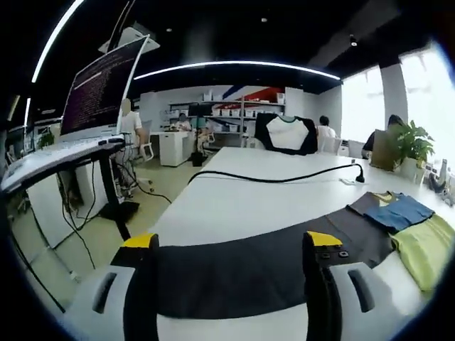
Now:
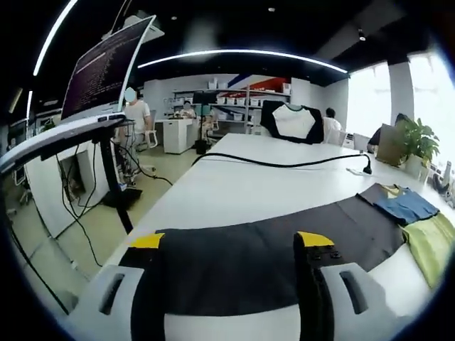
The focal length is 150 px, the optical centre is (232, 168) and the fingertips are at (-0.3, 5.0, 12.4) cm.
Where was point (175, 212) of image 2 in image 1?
[174, 230]
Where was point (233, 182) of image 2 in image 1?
[228, 200]
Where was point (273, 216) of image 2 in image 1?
[264, 232]
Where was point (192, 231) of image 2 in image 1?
[191, 246]
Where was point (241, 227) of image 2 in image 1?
[235, 243]
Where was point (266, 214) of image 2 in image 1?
[258, 230]
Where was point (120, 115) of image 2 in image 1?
[119, 139]
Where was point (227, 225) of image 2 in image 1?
[222, 242]
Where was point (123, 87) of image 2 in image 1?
[120, 110]
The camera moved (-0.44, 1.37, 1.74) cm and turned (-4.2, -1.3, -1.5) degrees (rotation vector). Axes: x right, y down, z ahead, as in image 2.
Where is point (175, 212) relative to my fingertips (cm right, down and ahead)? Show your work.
Match in image 1: (174, 230)
Lens distortion: too large to triangulate
Estimated depth: about 16.4 cm
Right of the camera: about -6.9 cm
Down from the camera: about 5.3 cm
From the fingertips = (right, down, depth) - fingertips = (-6.9, 5.3, 16.4) - (-0.3, 5.0, 12.4) = (-6.6, 0.3, 4.0) cm
Between the fingers? no
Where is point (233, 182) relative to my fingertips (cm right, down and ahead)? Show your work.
Match in image 1: (228, 200)
Lens distortion: small
Without the rotation = (228, 200) rotated by (4.2, 1.3, 1.5) degrees = (231, 189)
Shift in y = 189 - 182 = 7 px, too small to triangulate
Estimated depth: about 25.2 cm
Right of the camera = (x - centre x) * depth / focal length = (233 - 232) * 25.2 / 150 = 0.2 cm
Down from the camera = (y - centre y) * depth / focal length = (182 - 168) * 25.2 / 150 = 2.4 cm
From the fingertips = (right, down, depth) - fingertips = (0.2, 2.4, 25.2) - (-0.3, 5.0, 12.4) = (0.5, -2.6, 12.8) cm
Between the fingers? no
